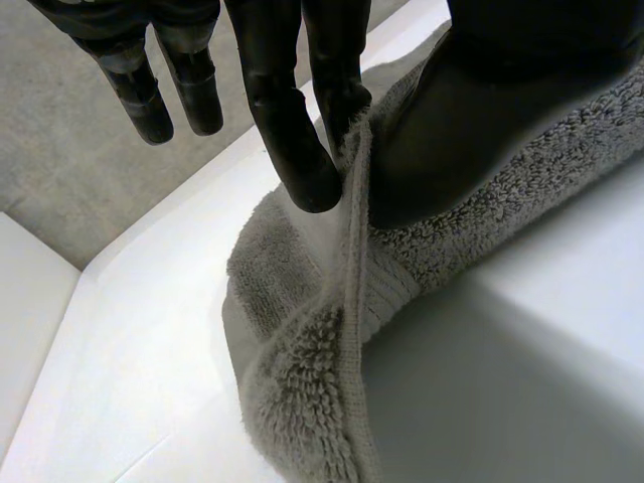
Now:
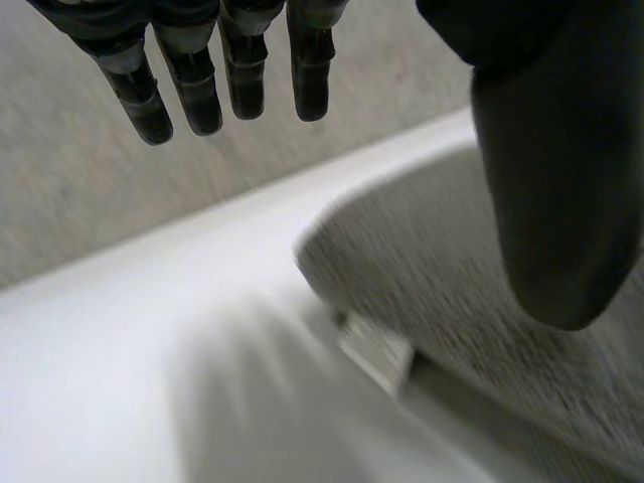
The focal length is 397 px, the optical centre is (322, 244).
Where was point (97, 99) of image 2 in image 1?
out of view
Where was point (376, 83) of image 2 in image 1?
out of view
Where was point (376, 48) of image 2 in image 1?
out of view
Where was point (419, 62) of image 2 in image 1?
out of view
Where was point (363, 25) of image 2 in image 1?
out of view
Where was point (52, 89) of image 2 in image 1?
out of view
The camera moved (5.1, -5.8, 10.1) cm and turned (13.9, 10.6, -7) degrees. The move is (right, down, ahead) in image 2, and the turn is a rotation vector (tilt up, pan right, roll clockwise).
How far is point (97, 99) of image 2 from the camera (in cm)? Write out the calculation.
In image 1: out of view, so can't triangulate
Estimated depth ≈ 53.4 cm
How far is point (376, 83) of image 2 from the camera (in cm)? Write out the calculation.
In image 1: out of view, so can't triangulate
Estimated depth ≈ 73.8 cm
